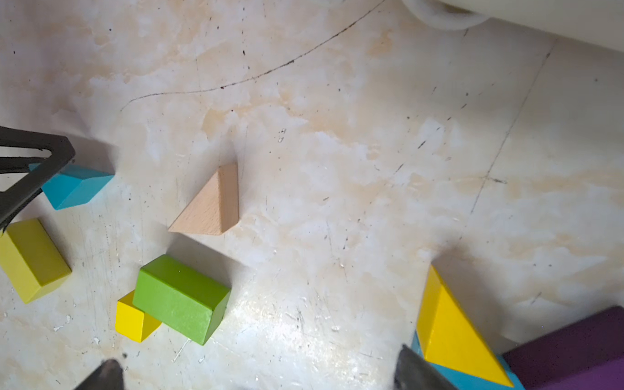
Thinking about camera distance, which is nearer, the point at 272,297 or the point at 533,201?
the point at 533,201

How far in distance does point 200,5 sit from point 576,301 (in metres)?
0.27

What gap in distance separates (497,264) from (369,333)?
8.3 cm

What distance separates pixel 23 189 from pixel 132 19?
0.432ft

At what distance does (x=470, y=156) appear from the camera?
0.19m

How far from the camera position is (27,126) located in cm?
23.2

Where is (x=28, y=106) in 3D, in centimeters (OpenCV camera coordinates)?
(-24.4, -7.2, 22.9)

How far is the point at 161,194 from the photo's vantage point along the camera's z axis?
8.65 inches

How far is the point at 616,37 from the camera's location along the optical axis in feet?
0.51

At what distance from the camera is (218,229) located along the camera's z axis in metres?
0.18

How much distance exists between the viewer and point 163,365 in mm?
241

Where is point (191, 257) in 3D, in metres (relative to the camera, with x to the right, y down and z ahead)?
(-0.093, 0.044, 0.223)

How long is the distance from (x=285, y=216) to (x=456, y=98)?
0.12m

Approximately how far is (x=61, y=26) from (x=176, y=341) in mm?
252

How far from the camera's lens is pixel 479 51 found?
18.0 cm

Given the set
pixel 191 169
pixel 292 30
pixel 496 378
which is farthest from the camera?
pixel 191 169

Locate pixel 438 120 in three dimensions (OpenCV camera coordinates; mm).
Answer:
(68, -39, 187)

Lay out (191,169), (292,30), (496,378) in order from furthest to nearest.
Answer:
1. (191,169)
2. (292,30)
3. (496,378)

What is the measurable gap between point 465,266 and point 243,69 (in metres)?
0.18

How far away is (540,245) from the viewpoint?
188mm

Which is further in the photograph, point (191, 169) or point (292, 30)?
point (191, 169)

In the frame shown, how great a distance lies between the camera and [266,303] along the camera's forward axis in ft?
0.71
